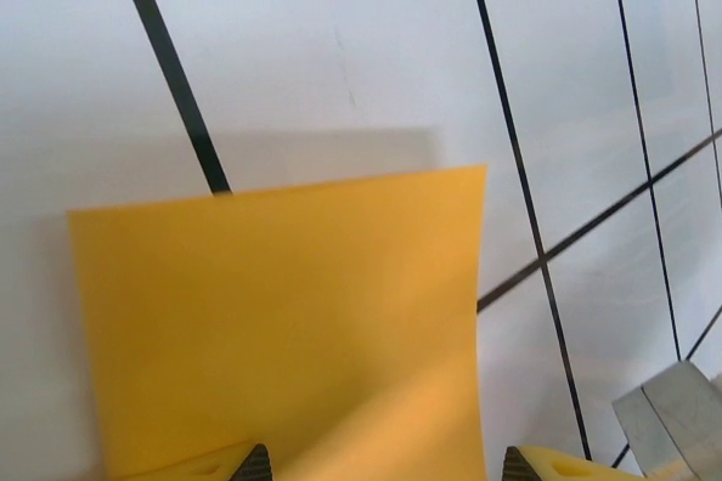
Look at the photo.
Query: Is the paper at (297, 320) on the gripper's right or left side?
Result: left
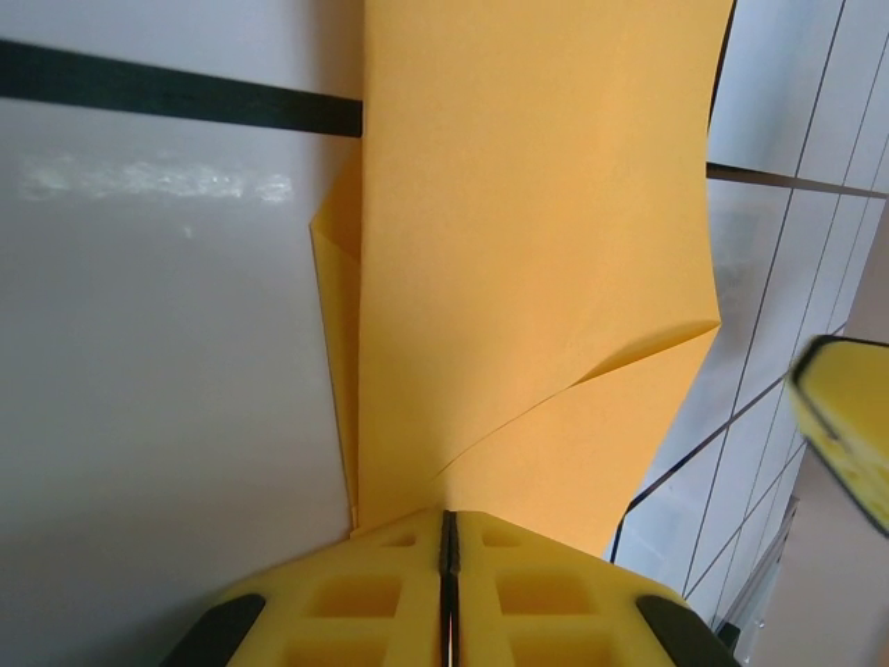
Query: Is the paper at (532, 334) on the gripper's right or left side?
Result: right
